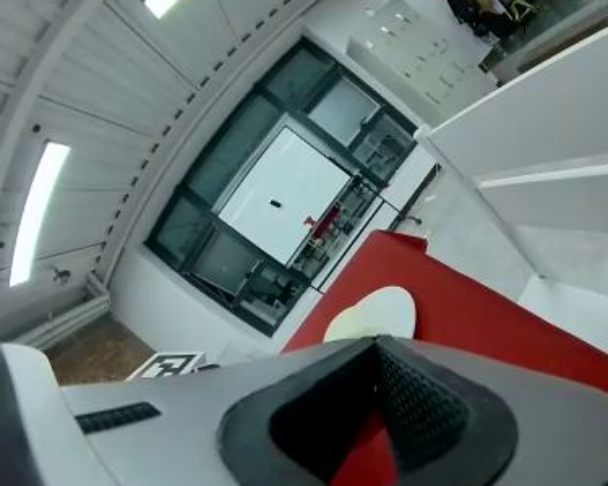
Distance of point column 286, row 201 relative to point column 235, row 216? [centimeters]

50.1

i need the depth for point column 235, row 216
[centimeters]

239.6

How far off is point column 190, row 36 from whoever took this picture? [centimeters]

148.7

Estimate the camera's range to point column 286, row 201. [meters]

2.327

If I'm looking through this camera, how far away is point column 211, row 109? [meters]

2.233

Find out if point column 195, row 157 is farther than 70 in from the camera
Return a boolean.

True

